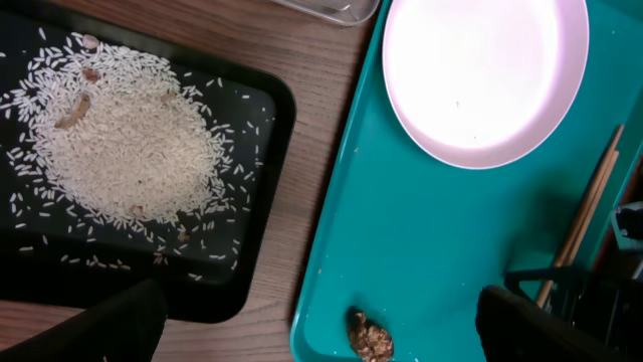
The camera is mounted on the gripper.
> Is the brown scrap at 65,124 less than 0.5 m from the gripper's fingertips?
yep
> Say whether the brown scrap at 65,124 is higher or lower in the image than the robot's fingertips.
higher
